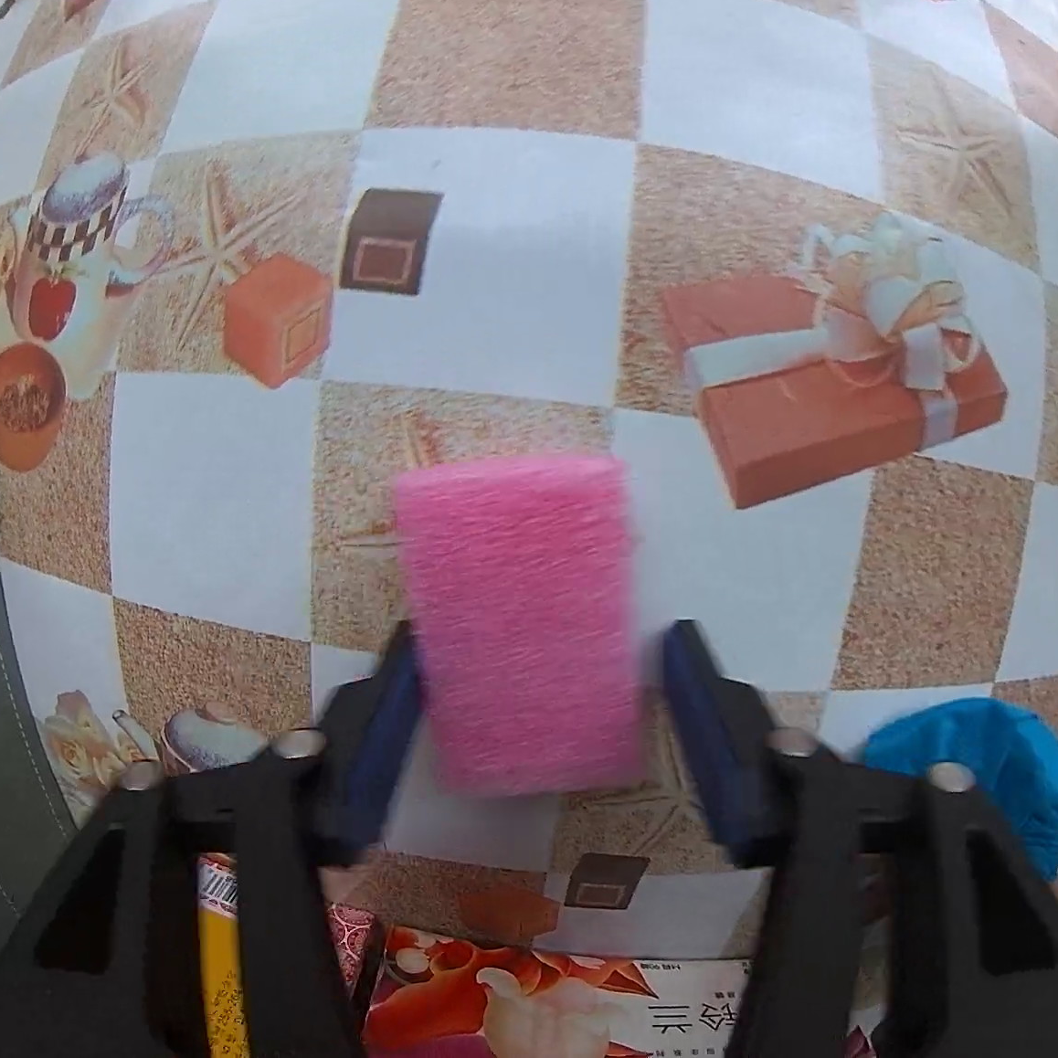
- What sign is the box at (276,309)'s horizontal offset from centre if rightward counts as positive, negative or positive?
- negative
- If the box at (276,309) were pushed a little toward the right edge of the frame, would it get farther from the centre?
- no
